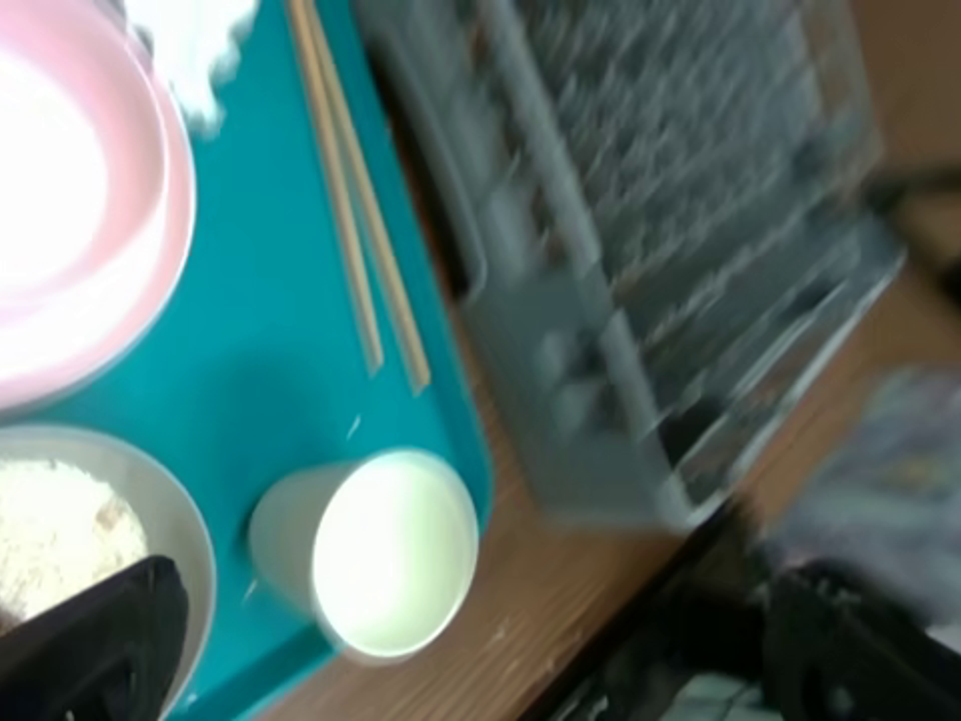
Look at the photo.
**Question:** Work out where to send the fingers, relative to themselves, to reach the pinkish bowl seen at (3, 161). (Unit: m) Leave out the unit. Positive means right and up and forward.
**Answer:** [-0.179, 0.033, 0.181]

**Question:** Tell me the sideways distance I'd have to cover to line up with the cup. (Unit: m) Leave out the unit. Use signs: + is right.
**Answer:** -0.045

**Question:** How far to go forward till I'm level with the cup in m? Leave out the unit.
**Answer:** 0.133

